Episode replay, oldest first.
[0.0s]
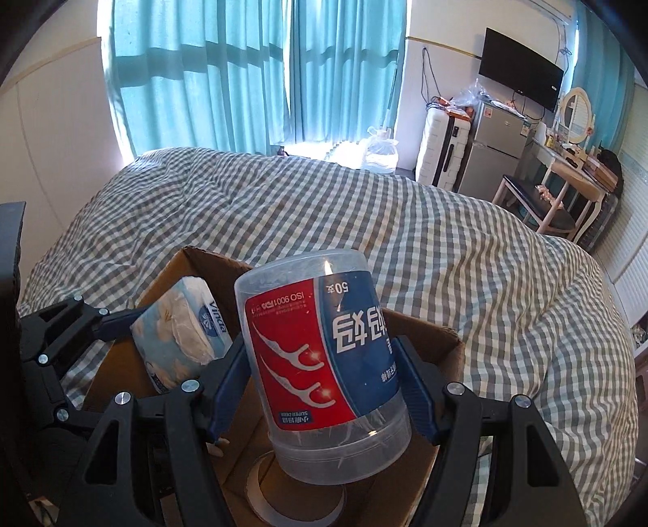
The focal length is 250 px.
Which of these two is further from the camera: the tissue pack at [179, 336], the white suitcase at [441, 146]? the white suitcase
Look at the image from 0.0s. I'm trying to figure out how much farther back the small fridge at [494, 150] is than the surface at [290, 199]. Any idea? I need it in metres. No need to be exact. 0.87 meters
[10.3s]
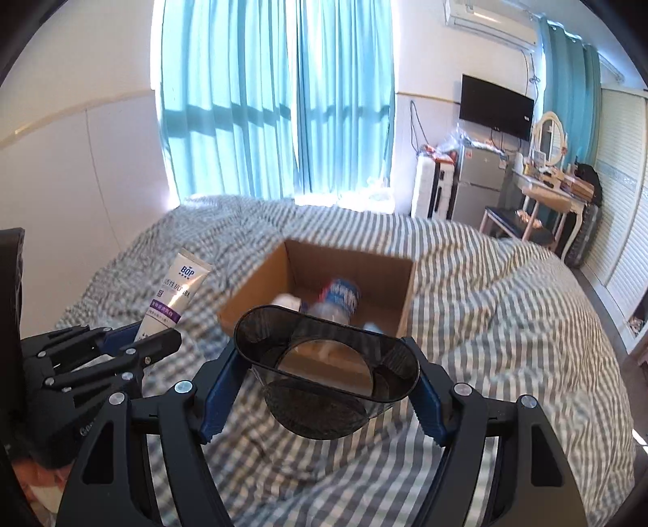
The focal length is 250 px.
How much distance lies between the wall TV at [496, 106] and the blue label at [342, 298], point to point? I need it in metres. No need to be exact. 2.27 meters
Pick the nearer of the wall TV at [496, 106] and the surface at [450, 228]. the surface at [450, 228]
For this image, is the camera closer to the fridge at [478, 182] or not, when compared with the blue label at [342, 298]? no
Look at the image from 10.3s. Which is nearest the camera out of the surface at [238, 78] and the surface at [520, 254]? the surface at [520, 254]
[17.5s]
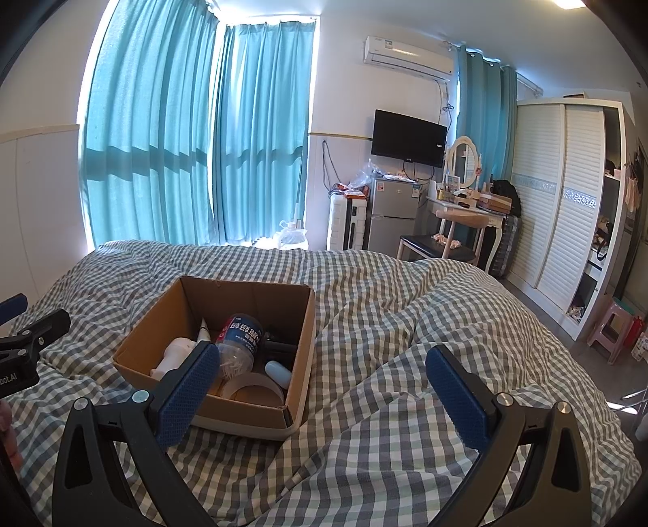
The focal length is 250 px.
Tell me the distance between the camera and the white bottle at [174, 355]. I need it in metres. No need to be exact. 0.26 meters
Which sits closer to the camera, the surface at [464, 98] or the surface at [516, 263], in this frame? the surface at [464, 98]
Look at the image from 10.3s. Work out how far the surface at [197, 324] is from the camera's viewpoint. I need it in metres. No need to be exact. 0.37 meters
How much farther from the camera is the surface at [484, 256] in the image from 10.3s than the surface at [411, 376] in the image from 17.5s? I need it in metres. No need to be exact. 0.24 meters
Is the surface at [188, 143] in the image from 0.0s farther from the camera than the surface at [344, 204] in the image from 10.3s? no
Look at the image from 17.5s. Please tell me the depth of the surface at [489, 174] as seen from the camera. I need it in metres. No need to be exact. 2.10 meters
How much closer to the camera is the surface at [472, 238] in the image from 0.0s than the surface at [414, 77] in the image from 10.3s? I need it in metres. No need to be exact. 1.24 meters
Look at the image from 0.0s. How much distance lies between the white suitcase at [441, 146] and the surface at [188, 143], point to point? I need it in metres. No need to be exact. 1.50 meters
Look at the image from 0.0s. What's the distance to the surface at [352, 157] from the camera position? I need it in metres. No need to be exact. 1.55 meters
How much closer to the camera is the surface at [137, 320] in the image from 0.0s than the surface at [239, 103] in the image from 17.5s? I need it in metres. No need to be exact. 1.74 meters
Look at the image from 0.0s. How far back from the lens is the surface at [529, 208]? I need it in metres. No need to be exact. 0.97 meters
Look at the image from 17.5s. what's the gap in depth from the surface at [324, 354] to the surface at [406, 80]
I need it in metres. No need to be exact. 1.40 meters
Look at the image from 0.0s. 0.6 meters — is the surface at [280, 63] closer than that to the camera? no
